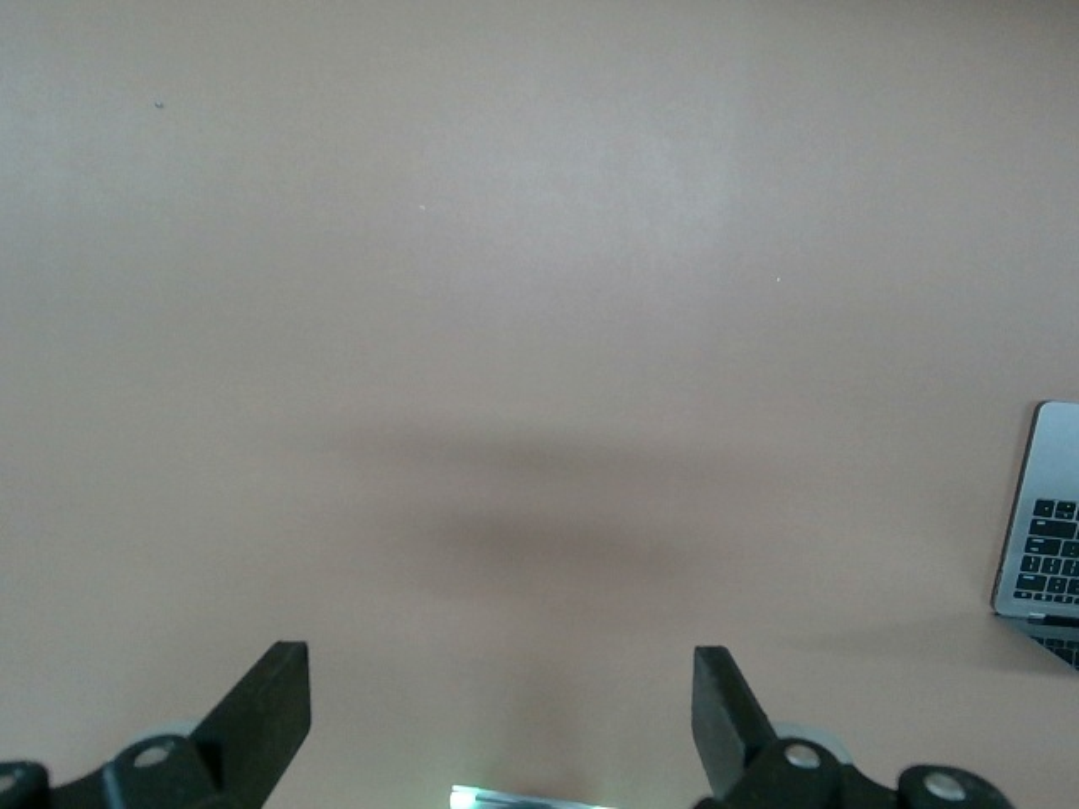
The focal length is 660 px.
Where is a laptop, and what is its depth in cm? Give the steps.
Pixel: (1036, 590)
Edges: (1036, 410), (1036, 641)
Span in the image = 641 - 410 = 231 px
Physical span ≈ 21.9 cm
Distance from the camera = focal length * physical span / span in the image = 660 * 21.9 / 231 = 62.6 cm
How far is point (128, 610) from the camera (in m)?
0.687
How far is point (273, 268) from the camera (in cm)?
61.4
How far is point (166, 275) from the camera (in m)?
0.622
